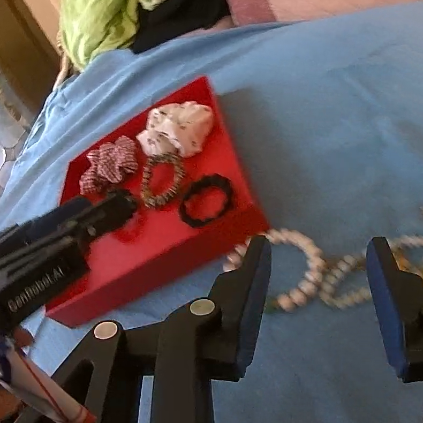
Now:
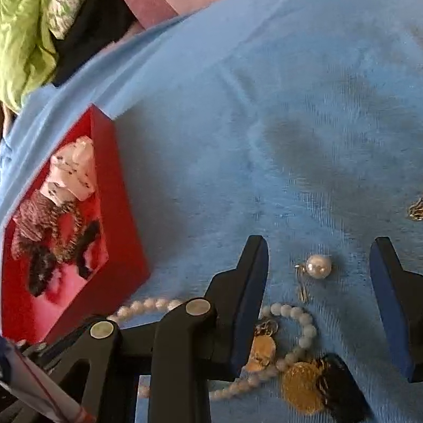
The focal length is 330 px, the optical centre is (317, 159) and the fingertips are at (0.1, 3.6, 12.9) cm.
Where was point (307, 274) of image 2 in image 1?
out of view
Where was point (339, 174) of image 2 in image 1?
out of view
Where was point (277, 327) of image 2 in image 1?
[407, 250]
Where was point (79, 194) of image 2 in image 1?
[185, 149]
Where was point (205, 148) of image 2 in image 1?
[333, 128]
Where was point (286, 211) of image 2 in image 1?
[413, 176]
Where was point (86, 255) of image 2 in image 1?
[187, 204]
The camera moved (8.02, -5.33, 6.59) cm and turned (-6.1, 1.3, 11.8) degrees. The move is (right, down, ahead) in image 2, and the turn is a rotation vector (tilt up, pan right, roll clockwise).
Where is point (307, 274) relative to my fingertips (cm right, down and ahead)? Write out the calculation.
In image 1: out of view, so can't triangulate
Depth by eye ≈ 14.6 cm
Right of the camera ≈ -0.4 cm
Down from the camera ≈ 5.3 cm
Offset = (right, down, depth) - fingertips = (-0.4, 5.3, 14.6) - (0.1, 3.6, 12.9) = (-0.5, 1.7, 1.7) cm
If I closed now, would that point be between the fingertips? no
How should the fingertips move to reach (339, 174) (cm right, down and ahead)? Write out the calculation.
In image 1: out of view, so can't triangulate
Depth by eye ≈ 16.9 cm
Right of the camera = (x - centre x) * depth / focal length = (339 - 317) * 16.9 / 330 = 1.1 cm
Down from the camera = (y - centre y) * depth / focal length = (174 - 159) * 16.9 / 330 = 0.8 cm
Offset = (right, down, depth) - fingertips = (1.1, 0.8, 16.9) - (0.1, 3.6, 12.9) = (1.0, -2.8, 4.0) cm
If I closed now, would that point be between the fingertips? no
